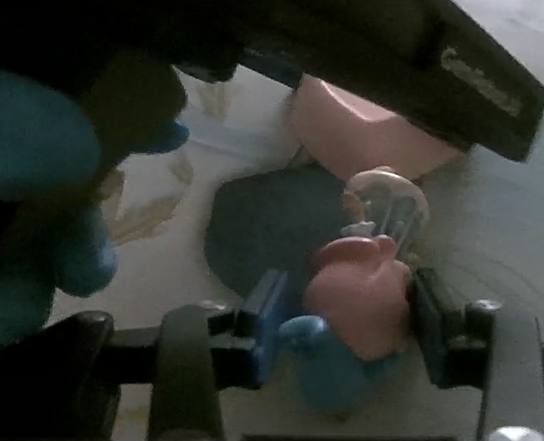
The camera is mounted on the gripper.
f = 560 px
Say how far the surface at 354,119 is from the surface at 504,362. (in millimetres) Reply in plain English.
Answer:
Straight-line distance, the surface at 354,119 to the surface at 504,362: 118 millimetres.
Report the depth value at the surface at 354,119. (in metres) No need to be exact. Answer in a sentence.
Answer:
The range from the camera to the surface at 354,119 is 0.18 metres.
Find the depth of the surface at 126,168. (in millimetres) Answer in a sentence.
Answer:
The z-distance from the camera to the surface at 126,168 is 224 millimetres.
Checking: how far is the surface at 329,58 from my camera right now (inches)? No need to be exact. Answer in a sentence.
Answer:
The surface at 329,58 sits 4 inches from the camera.
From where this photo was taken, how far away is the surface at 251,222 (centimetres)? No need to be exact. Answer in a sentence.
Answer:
The distance between the lens and the surface at 251,222 is 20 centimetres.
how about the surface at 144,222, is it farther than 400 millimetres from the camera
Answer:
no
